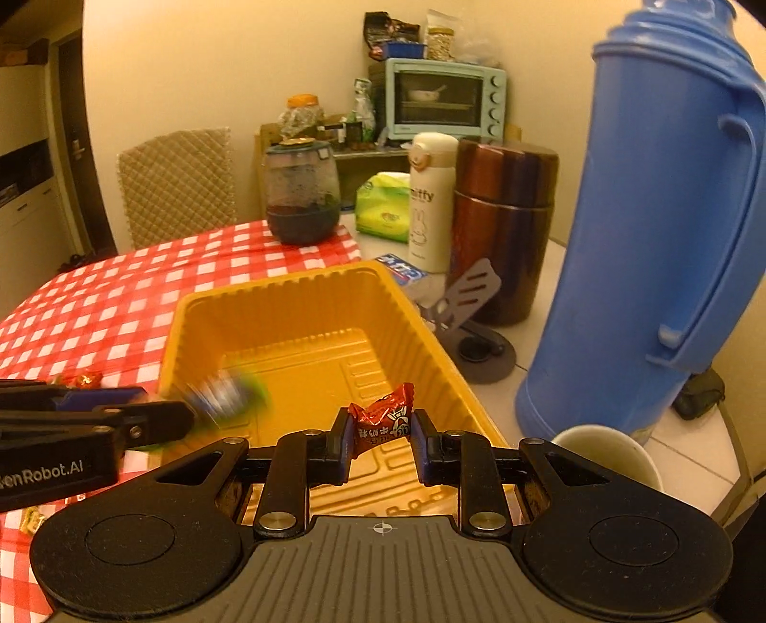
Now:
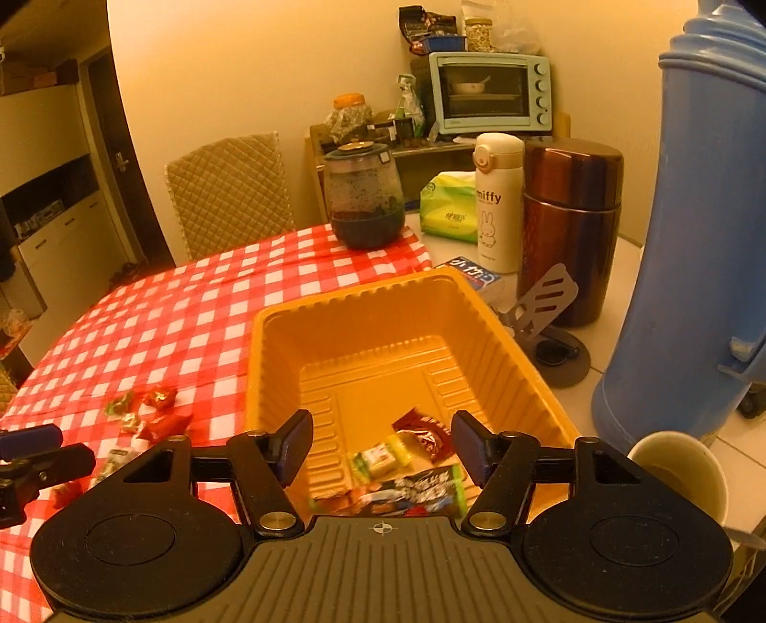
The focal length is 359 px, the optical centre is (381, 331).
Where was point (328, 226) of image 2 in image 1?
[265, 222]
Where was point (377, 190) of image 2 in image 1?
[313, 186]
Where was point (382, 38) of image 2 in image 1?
[345, 41]
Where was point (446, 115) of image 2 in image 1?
[397, 121]
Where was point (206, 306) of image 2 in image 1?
[139, 294]
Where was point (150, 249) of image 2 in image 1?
[97, 241]
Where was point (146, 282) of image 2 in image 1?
[87, 269]
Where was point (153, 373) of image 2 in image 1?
[83, 358]
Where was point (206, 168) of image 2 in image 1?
[156, 160]
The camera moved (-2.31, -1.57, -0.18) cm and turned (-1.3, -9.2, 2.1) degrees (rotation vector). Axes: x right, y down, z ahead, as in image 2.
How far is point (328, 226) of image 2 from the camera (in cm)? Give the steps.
Same point in image 1: (265, 222)
Lens distortion: too large to triangulate
Estimated depth ≈ 67.4 cm
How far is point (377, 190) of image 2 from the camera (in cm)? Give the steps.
Same point in image 1: (313, 186)
Lens distortion: too large to triangulate
Estimated depth ≈ 51.0 cm
